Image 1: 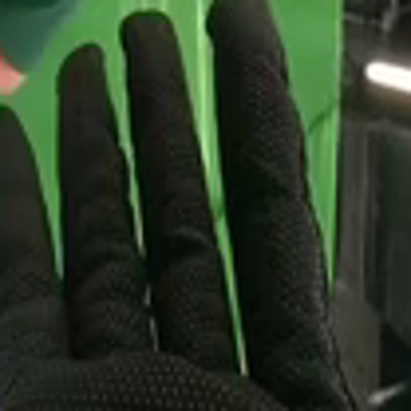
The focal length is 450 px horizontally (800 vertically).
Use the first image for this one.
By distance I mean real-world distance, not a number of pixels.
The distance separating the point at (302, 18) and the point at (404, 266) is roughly 1.25 metres.
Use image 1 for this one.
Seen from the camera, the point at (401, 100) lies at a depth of 2.31 metres.
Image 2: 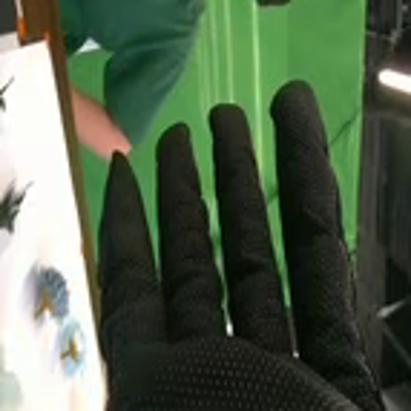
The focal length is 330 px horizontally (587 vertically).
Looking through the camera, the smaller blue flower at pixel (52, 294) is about 0.30 metres away.
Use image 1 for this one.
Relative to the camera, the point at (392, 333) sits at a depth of 2.58 metres.
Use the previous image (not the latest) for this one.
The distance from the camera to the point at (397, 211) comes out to 2.39 metres.
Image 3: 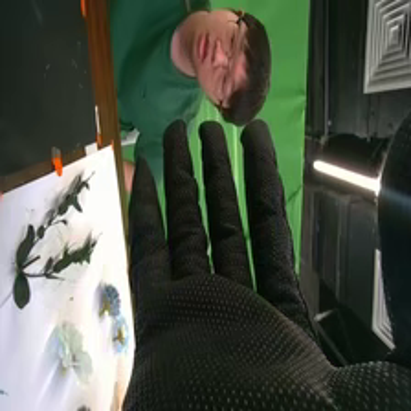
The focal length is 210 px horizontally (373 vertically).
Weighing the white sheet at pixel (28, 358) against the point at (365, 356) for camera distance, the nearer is the white sheet at pixel (28, 358).
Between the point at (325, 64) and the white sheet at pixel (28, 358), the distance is 2.62 metres.
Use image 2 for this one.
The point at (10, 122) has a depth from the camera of 0.29 metres.
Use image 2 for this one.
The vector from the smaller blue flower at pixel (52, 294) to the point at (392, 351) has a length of 2.96 metres.
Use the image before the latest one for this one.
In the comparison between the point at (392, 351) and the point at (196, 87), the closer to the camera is the point at (196, 87).
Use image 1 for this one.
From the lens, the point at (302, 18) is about 1.44 metres away.
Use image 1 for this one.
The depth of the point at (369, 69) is 2.32 metres.
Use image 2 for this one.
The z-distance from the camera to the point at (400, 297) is 2.29 metres.
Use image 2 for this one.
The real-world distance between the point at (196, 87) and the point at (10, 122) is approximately 1.00 metres.
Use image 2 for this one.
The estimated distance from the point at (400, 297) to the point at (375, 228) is 0.34 metres.
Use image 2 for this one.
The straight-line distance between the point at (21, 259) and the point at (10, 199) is 0.03 metres.
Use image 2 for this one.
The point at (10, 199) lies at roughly 0.27 metres from the camera.
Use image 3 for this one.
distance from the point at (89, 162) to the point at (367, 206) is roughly 2.12 metres
